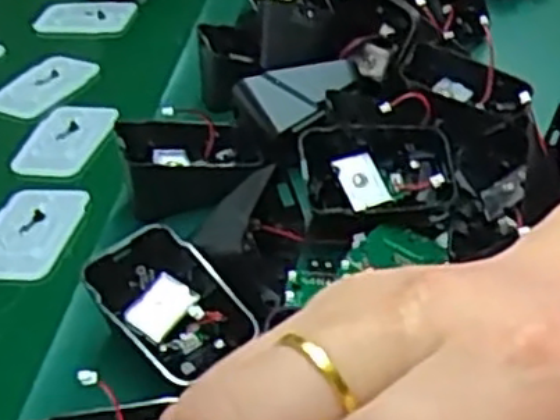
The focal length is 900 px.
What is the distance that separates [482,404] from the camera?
0.14 meters

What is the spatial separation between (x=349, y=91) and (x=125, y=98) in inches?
8.30

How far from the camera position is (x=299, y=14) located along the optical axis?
1.575 ft

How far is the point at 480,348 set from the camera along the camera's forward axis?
0.14 meters

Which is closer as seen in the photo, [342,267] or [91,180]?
[342,267]

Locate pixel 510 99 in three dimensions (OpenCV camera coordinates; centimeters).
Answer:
(12.4, -6.0, 48.1)

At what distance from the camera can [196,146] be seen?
460mm

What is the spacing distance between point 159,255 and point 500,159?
0.534 feet

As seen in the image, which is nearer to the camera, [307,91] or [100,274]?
[100,274]

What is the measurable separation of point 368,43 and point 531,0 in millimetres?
172

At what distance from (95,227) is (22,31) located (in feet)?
0.81

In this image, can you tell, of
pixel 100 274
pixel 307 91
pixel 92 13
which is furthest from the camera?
pixel 92 13

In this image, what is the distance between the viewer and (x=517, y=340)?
144mm

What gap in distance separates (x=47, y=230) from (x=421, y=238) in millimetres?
189

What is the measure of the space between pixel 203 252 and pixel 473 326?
0.785 ft

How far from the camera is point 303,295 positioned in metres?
0.39

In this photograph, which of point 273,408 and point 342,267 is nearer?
point 273,408

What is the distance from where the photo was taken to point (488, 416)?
137 millimetres

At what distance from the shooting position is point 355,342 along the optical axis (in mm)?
147

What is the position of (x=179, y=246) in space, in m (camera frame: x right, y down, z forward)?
(-0.041, 0.015, 0.374)

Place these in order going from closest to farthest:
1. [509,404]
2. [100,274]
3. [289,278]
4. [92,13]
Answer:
[509,404] < [100,274] < [289,278] < [92,13]

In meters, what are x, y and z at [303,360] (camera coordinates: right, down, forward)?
(0.004, 0.024, 0.143)

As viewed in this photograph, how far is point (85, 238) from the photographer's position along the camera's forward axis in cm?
45.7
